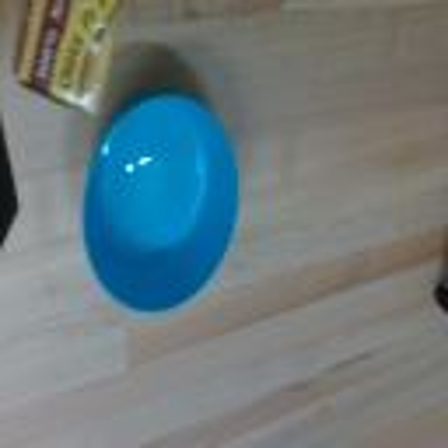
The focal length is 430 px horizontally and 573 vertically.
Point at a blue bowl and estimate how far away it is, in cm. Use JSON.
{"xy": [162, 201], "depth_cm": 42.2}
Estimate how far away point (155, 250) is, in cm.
42.8
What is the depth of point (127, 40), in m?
0.358
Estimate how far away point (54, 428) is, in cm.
44.8
